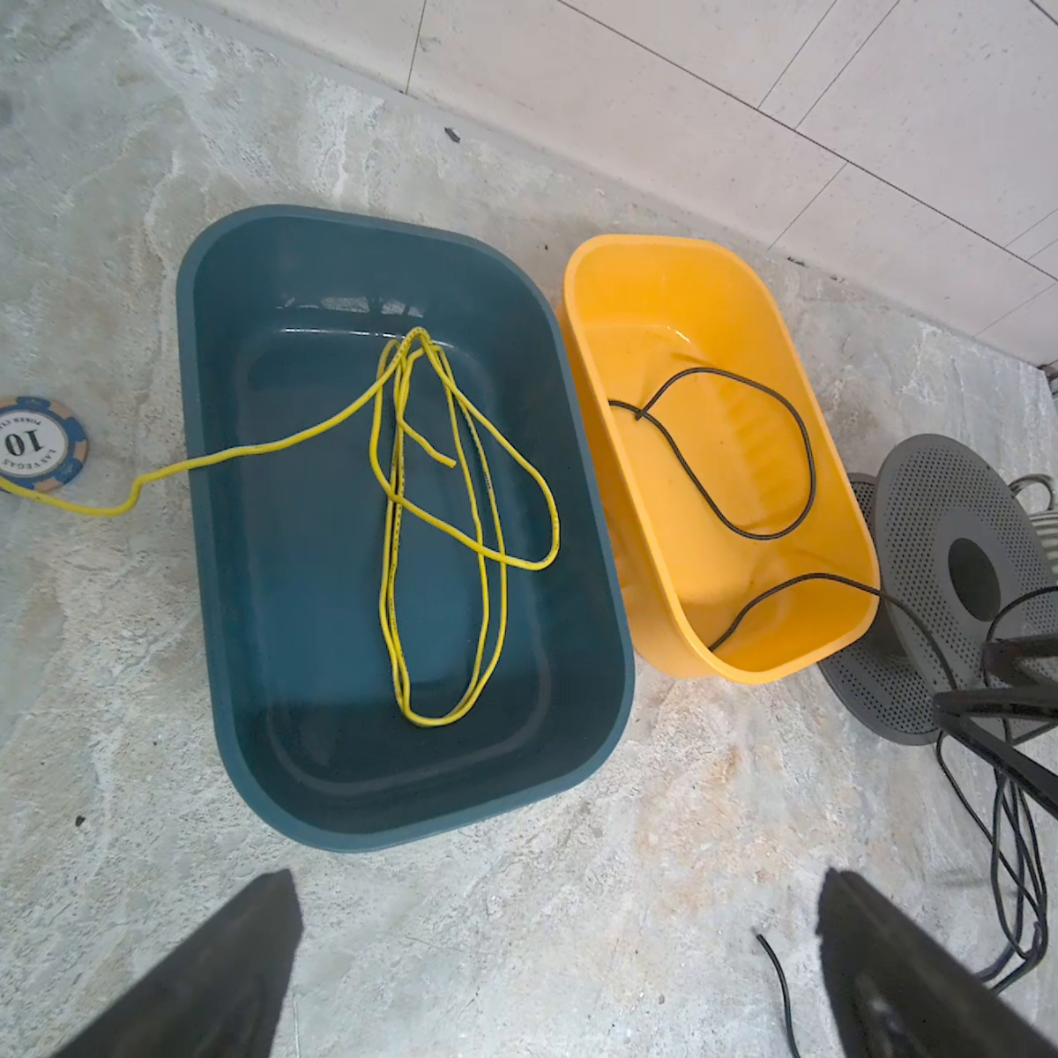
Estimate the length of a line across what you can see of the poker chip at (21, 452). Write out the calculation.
Physical size: about 3.6 cm
Edge pixels: (12, 483), (39, 397)
Size in pixels = sqrt((39 - 12)^2 + (483 - 397)^2) = 90 px
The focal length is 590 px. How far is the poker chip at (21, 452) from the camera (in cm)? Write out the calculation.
Depth = focal length * physical size / size in pixels = 590 * 3.6 / 90 = 23.6 cm
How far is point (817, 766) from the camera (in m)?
0.383
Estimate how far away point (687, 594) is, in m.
0.369
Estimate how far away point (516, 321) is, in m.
0.310
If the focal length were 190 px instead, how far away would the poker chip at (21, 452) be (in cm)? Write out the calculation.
Depth = focal length * physical size / size in pixels = 190 * 3.6 / 90 = 7.6 cm
